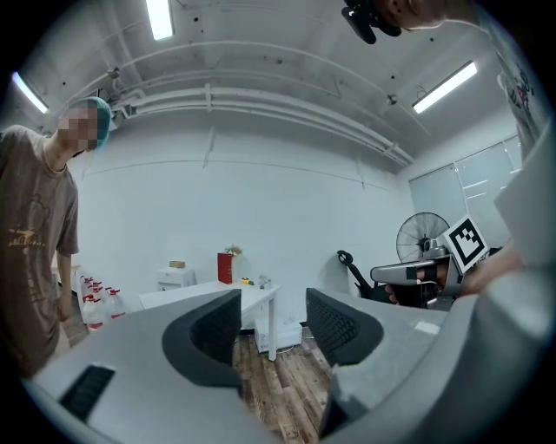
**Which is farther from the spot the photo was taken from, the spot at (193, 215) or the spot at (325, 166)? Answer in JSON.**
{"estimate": "spot at (325, 166)"}

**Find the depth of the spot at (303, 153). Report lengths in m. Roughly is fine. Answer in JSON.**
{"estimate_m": 1.9}

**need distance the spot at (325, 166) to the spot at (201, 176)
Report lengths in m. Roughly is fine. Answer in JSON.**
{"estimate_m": 1.8}

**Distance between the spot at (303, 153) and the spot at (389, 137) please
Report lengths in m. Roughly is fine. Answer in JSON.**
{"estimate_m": 2.1}

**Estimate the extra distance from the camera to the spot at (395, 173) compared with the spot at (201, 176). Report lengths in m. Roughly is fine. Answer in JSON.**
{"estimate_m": 1.1}

